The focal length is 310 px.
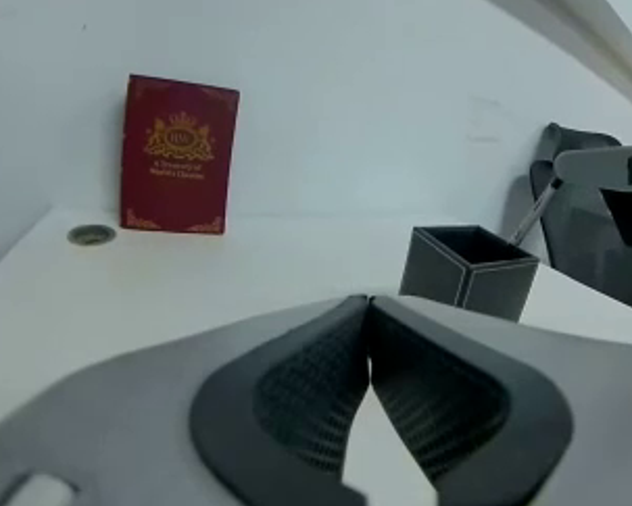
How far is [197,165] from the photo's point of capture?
44.3cm

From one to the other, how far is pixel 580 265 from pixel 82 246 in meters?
1.12

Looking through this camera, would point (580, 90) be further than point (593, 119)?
No

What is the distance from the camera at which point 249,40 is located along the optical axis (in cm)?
42.9

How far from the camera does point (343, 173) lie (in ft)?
1.99

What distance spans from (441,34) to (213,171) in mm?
551

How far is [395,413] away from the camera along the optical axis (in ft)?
0.36

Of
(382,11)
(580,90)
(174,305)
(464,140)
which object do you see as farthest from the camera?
(580,90)

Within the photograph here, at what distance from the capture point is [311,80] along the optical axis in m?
0.49

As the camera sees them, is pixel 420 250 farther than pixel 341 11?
No

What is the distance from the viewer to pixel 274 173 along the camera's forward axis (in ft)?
1.82

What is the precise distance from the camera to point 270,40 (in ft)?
1.44

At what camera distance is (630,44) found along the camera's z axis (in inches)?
26.89

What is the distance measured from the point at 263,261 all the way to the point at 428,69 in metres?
0.52

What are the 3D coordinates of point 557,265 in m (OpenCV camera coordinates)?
(0.657, 0.077, 0.744)

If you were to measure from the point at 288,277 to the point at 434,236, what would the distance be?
195mm

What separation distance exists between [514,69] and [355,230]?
2.107 feet

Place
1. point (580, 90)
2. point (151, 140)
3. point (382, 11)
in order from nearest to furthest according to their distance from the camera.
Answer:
point (151, 140) < point (382, 11) < point (580, 90)

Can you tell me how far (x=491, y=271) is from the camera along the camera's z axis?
23.2 cm

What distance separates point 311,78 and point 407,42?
0.23 meters

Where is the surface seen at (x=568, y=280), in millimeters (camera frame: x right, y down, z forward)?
(419, 75, 452)

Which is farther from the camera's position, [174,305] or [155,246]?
[155,246]

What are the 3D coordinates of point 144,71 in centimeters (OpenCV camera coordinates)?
(-27.2, -25.3, 40.4)
